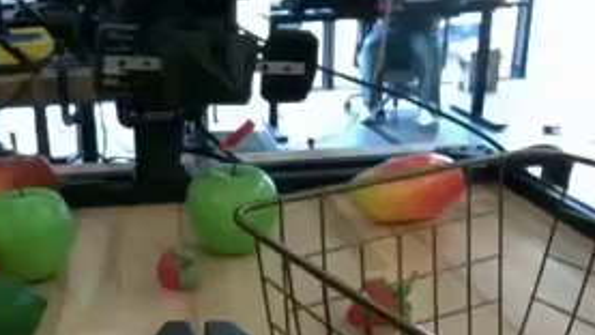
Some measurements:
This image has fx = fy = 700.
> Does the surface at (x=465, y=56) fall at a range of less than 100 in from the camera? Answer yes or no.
No.
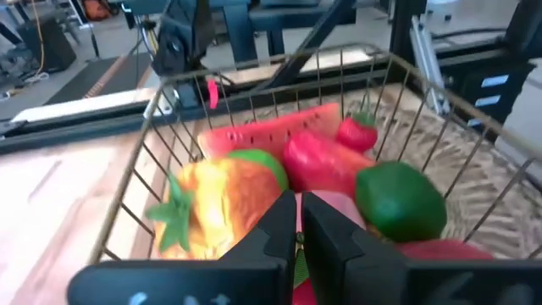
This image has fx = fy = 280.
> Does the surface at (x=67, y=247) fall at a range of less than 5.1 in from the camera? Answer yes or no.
No.
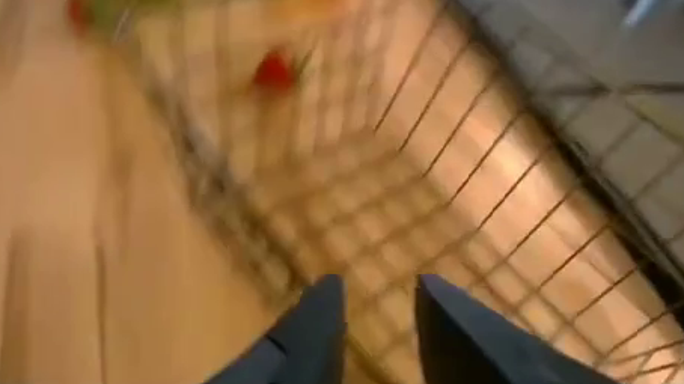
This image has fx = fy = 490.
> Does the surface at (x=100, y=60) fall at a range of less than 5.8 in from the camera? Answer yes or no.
No.
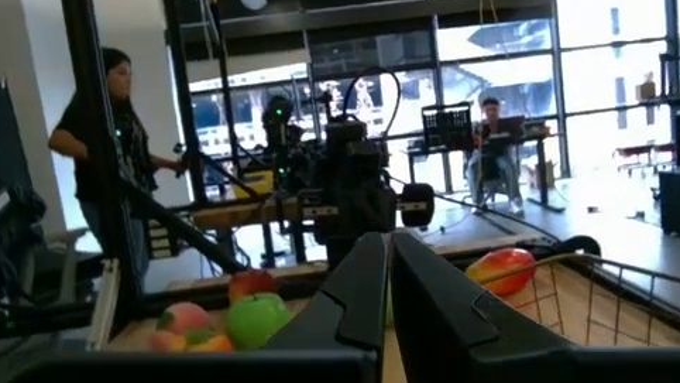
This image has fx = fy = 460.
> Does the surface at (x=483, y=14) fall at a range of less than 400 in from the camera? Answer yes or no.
Yes.
